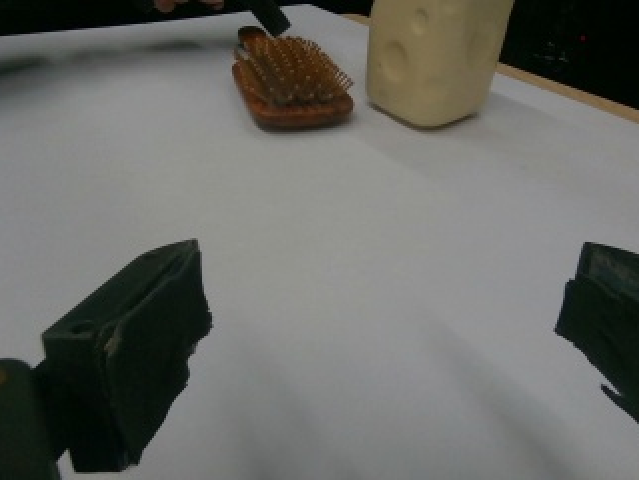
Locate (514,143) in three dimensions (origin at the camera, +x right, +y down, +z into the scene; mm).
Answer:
(151, -75, 328)

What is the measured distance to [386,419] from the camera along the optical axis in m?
0.16

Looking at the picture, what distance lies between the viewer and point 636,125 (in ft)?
1.19

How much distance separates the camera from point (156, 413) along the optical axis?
0.243 ft

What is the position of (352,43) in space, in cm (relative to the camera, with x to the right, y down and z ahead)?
(4.0, -23.4, 51.3)

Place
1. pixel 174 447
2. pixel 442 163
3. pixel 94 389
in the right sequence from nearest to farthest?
pixel 94 389 → pixel 174 447 → pixel 442 163

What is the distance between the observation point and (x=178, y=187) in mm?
269

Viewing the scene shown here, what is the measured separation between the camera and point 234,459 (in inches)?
5.71

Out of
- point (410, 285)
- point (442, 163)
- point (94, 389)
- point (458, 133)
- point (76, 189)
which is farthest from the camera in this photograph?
point (458, 133)

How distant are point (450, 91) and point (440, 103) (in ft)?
0.04

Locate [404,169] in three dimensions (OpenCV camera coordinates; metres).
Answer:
(0.058, -0.048, 0.293)

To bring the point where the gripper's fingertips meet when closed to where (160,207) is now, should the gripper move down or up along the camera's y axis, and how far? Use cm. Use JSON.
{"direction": "up", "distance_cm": 2.5}

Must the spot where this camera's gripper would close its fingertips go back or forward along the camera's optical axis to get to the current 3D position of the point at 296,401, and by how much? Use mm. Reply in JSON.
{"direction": "forward", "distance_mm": 49}

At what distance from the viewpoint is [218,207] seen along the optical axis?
254mm

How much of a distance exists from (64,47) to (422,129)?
1.282 ft

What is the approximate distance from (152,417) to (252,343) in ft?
0.36

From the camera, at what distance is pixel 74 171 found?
0.923 ft

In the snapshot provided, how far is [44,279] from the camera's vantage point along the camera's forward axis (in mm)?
208

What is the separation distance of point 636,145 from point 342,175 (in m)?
0.24

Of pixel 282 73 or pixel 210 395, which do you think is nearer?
pixel 210 395

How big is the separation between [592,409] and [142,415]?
0.16 meters

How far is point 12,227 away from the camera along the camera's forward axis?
0.24 m

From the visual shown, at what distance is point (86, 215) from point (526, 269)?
0.783ft

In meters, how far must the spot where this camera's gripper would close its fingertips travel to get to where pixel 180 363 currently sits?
0.05

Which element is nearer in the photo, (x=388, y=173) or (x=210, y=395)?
(x=210, y=395)

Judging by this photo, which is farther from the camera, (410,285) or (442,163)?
(442,163)

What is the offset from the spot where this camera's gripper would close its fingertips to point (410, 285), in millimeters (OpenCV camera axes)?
(30, 15, 97)
